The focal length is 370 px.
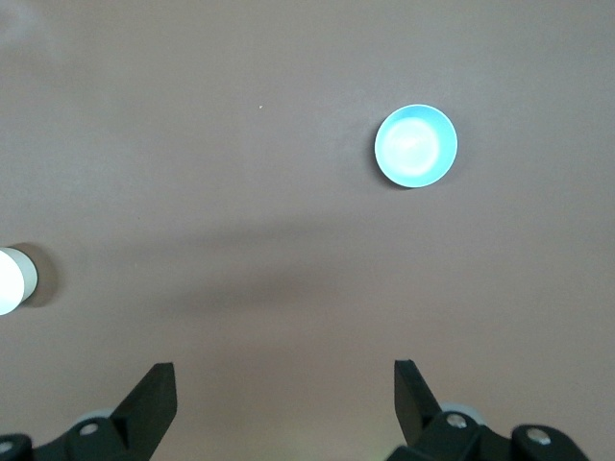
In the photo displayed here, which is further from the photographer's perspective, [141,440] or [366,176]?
[366,176]

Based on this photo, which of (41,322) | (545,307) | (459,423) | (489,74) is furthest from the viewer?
(41,322)

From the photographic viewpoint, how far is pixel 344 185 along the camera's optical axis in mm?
600

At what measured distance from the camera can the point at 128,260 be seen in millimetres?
644

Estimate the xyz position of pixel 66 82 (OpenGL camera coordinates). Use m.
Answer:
(-0.397, 0.245, -0.600)

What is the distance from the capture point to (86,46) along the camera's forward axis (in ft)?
1.932

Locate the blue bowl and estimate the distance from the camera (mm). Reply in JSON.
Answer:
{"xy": [415, 144], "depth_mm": 578}

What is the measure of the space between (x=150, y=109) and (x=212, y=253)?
10.00 inches

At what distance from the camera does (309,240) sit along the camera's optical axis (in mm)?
618

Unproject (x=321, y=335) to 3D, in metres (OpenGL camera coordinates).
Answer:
(0.020, -0.179, -0.643)

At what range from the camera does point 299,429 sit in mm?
676

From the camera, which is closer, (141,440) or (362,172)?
(141,440)

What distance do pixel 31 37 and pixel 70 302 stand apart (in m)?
0.444

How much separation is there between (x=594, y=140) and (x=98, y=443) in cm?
70.5

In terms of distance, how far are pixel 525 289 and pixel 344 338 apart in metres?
0.310

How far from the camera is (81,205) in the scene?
63.3 cm

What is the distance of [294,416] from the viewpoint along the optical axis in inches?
26.46

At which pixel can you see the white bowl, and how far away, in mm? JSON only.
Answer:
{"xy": [8, 281], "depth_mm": 604}

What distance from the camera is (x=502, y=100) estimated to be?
0.563 meters
